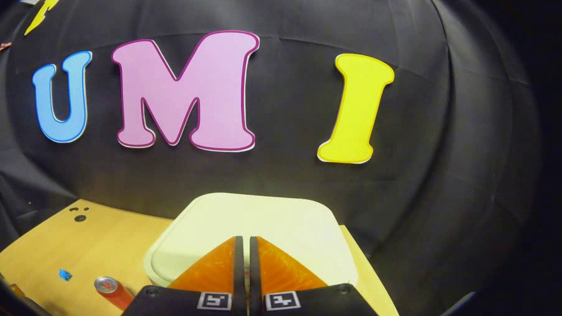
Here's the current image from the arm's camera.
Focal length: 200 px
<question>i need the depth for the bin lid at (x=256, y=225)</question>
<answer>I'd estimate 8.9 in.</answer>
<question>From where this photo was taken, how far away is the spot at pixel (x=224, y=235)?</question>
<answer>The camera is 7.7 in from the spot at pixel (x=224, y=235).</answer>
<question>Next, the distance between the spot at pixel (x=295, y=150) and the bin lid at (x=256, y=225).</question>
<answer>About 10.4 in.</answer>
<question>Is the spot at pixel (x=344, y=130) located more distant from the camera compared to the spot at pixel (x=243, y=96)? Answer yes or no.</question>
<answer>yes</answer>
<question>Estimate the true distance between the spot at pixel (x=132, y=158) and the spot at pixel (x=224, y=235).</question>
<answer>Estimated: 15.8 in.</answer>
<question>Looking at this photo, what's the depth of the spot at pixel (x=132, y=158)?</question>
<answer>I'd estimate 16.3 in.</answer>
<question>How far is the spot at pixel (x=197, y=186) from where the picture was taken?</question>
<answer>Depth: 18.8 in.</answer>
